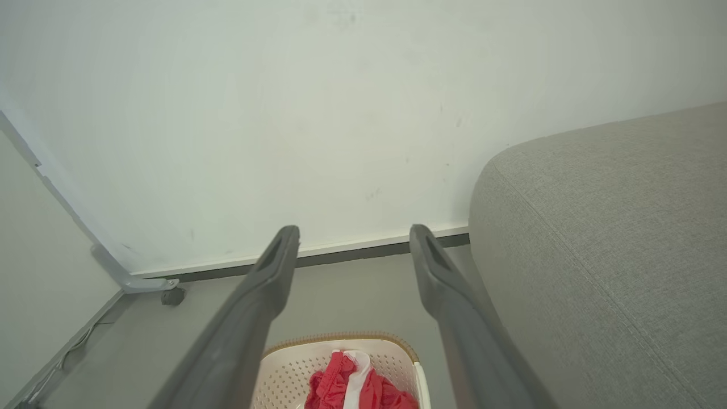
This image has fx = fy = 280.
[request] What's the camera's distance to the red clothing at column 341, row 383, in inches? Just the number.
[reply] 17.5
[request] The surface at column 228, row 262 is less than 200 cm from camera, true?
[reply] Yep.
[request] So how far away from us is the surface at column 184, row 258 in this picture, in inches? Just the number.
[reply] 34.7
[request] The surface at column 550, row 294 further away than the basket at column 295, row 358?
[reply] Nope.
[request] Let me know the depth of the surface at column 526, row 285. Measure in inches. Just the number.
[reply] 13.4
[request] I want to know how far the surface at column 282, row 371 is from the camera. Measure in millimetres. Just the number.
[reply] 509
